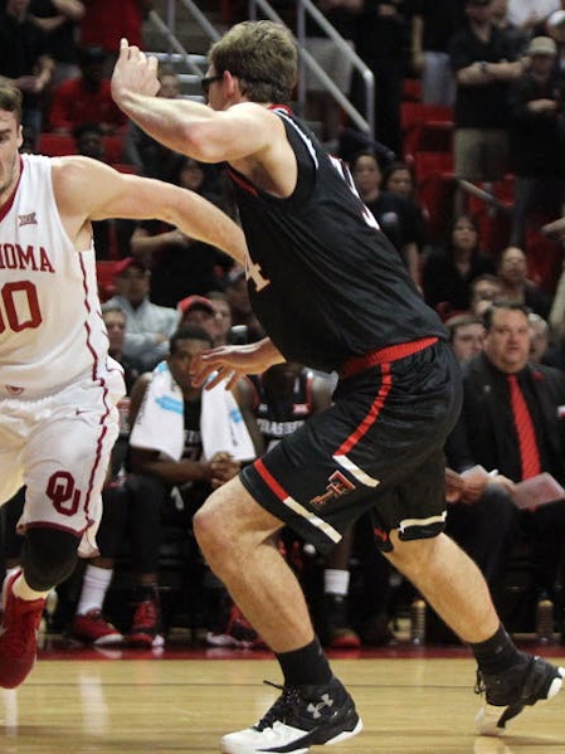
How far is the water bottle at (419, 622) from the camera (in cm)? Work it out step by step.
Opposite edges: (419, 599), (417, 646)
Real size ≈ 24.6 cm
Size in pixels = √((419 - 417)² + (646 - 599)²) = 47 px
Focal length ≈ 3540 px
Distance from the camera = focal length · real size / size in pixels = 3540 · 24.6 / 47 = 1852.9 cm
